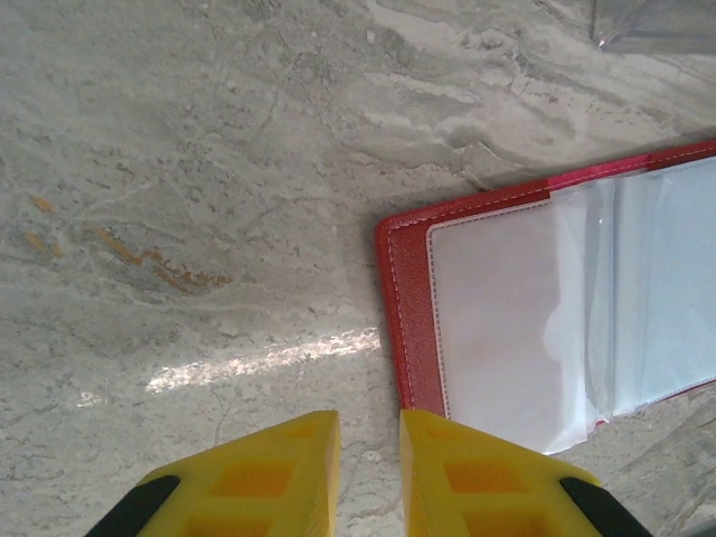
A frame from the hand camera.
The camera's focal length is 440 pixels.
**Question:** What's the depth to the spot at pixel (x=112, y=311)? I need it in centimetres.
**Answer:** 11.0 centimetres.

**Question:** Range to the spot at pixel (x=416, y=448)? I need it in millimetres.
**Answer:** 72 millimetres.

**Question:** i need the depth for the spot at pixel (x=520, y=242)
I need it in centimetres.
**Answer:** 13.5 centimetres.

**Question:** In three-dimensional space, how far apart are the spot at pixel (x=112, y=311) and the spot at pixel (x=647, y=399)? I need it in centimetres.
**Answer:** 19.2 centimetres.

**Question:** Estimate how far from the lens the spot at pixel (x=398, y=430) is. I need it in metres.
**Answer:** 0.148 metres.

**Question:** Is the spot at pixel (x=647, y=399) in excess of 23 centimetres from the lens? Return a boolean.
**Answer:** False

